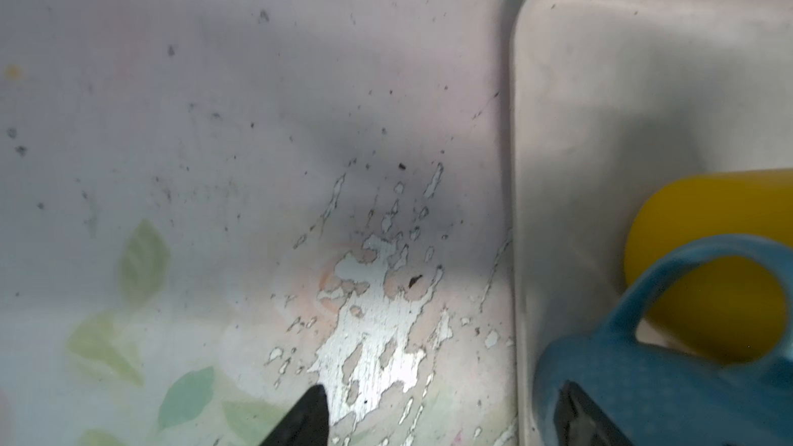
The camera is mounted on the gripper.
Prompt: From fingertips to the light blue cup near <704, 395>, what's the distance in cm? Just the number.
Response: 7.7

